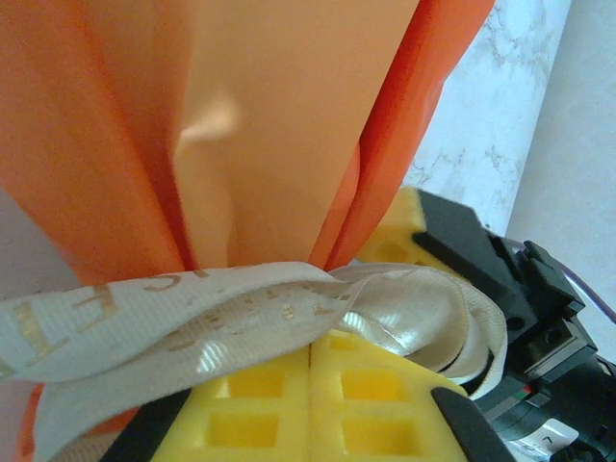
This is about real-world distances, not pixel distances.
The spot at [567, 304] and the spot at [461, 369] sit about 6.6 cm from each other.
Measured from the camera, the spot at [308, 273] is 7.3 cm away.
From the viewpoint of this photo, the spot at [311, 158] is 8.4 cm away.
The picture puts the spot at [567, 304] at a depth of 13.9 cm.
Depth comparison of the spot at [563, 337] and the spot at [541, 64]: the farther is the spot at [541, 64].
